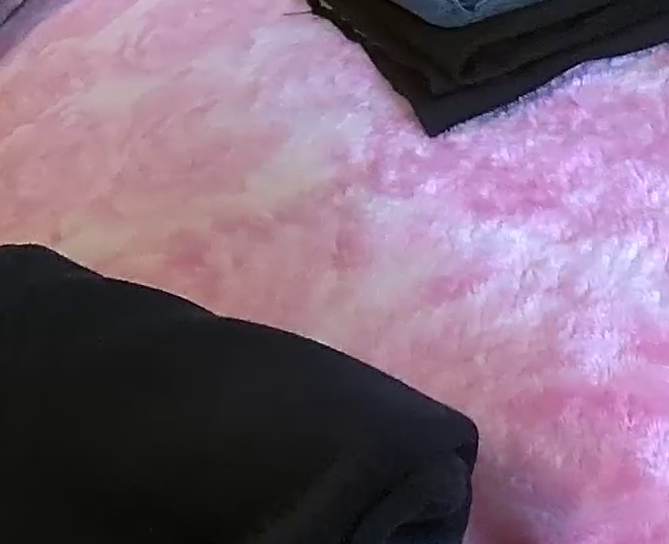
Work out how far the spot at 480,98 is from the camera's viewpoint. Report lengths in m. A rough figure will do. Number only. 0.27
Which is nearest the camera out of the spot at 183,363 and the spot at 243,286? spot at 183,363
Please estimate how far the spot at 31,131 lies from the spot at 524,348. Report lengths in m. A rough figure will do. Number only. 0.37
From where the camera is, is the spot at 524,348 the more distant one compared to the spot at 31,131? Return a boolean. False
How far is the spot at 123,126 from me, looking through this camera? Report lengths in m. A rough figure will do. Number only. 0.39
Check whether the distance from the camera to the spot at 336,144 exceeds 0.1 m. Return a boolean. True
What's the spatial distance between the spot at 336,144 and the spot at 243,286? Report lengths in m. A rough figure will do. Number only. 0.07
